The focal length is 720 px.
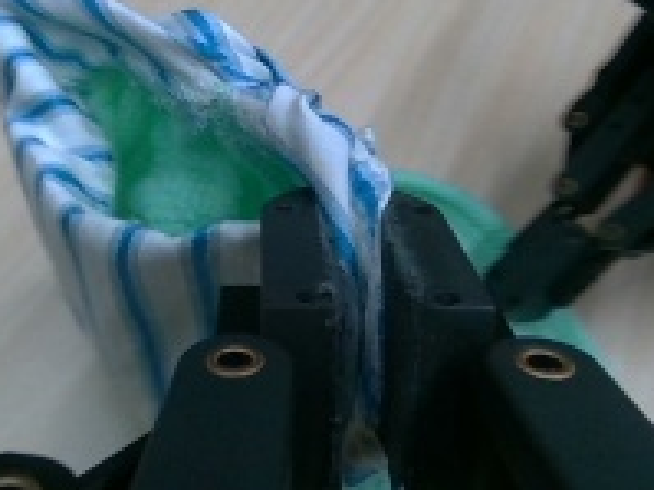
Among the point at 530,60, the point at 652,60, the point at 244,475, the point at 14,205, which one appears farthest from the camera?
the point at 530,60

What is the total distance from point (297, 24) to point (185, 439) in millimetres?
299

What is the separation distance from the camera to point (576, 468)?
5.8 cm

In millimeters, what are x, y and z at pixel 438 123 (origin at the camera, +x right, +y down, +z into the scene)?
(47, -52, 306)

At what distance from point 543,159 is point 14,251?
21.0 centimetres

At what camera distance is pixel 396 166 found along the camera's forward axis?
290mm

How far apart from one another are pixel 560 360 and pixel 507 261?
167 mm

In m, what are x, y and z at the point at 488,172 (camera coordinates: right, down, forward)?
(0.065, -0.030, 0.292)

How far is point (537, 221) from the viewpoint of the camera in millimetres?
233

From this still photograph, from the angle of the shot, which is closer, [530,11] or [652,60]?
[652,60]

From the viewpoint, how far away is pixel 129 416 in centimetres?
22.0

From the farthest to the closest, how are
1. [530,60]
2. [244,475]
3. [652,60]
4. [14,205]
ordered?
[530,60]
[14,205]
[652,60]
[244,475]

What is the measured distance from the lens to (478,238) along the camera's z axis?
271mm

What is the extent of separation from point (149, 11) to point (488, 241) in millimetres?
190

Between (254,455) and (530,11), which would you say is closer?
(254,455)

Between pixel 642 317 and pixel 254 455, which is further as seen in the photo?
pixel 642 317

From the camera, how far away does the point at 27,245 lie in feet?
0.822

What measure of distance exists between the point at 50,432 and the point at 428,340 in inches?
6.89

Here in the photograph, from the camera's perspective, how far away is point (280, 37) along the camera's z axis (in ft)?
1.075

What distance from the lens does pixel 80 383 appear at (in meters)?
0.225

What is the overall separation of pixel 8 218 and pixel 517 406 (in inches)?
9.24

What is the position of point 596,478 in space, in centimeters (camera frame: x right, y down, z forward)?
(2.0, 1.8, 5.7)

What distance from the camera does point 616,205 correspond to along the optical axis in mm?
231
